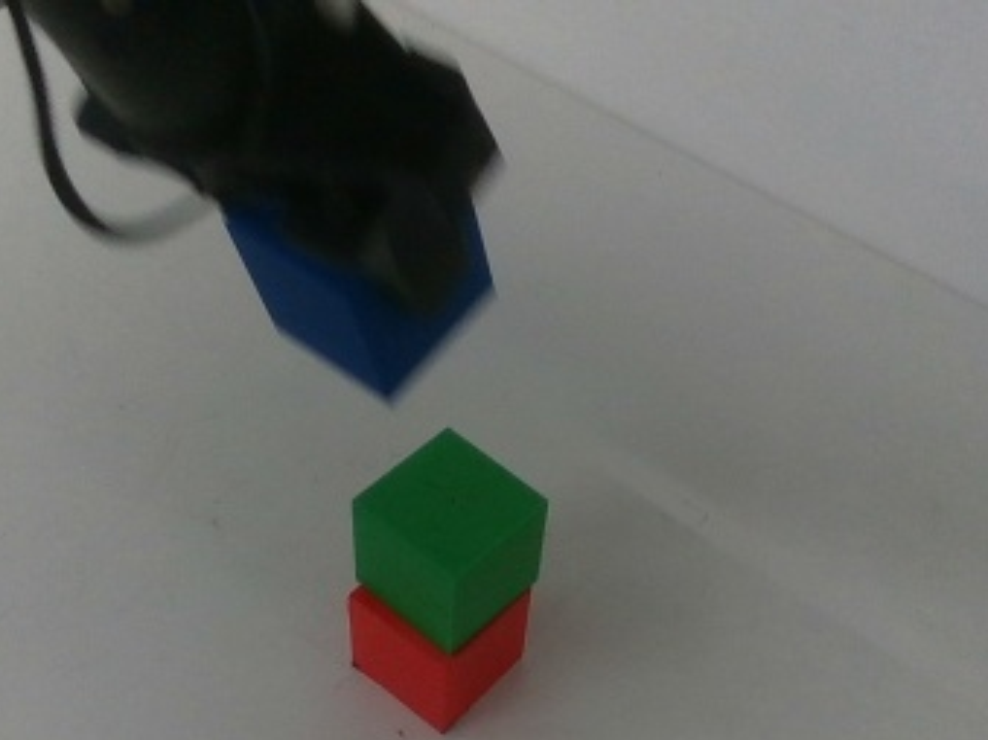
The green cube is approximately 2.6 inches in width.
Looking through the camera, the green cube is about 17.9 inches away.
